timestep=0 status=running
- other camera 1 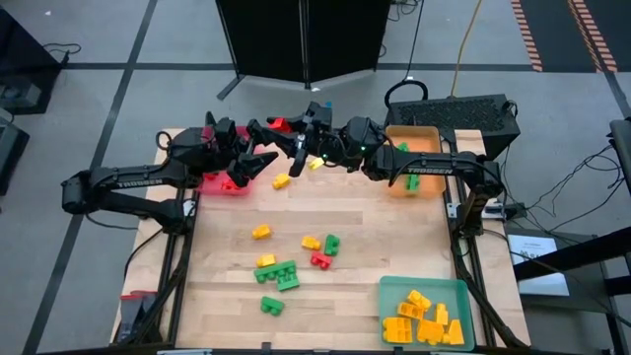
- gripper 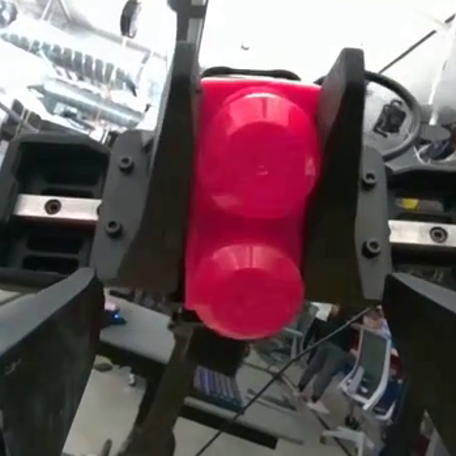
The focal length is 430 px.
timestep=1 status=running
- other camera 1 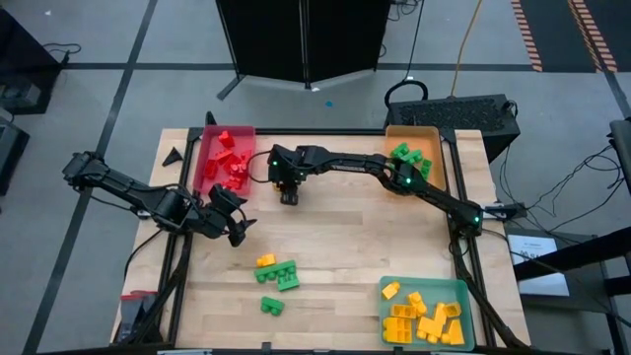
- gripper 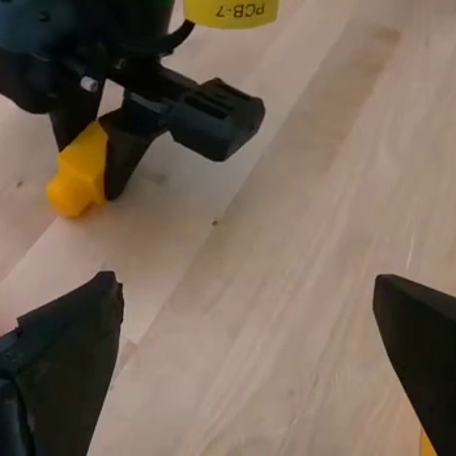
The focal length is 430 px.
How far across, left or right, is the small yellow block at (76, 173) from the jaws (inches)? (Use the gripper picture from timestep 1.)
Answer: Compared with the fingertips, the small yellow block at (76, 173) sits off to the side by 3.7 inches to the left.
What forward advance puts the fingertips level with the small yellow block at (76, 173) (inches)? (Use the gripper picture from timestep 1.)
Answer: For the fingertips to be even with the small yellow block at (76, 173), the arm must advance 6.5 inches.
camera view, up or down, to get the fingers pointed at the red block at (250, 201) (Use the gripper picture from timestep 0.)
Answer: To be aimed dead at the red block at (250, 201), I should move in my camera view up.
